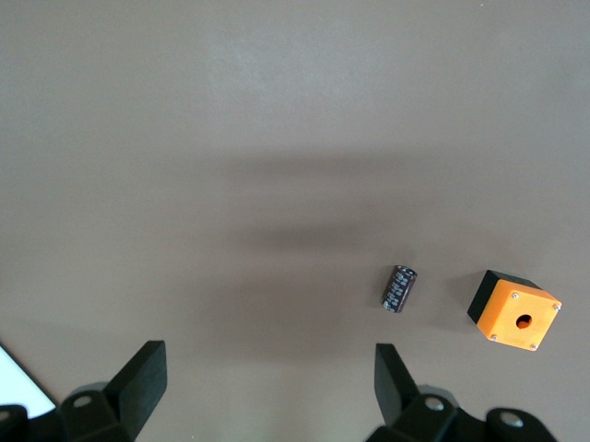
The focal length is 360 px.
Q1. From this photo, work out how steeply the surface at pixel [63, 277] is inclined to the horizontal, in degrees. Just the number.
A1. 0

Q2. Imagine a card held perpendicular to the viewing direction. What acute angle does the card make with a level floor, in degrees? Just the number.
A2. 17

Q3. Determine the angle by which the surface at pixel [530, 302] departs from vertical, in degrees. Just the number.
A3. 88

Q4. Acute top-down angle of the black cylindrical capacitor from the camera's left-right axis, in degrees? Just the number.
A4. 69

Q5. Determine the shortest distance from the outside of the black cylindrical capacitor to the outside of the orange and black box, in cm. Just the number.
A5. 9.8

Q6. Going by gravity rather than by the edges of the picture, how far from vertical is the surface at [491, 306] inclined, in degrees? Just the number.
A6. 2

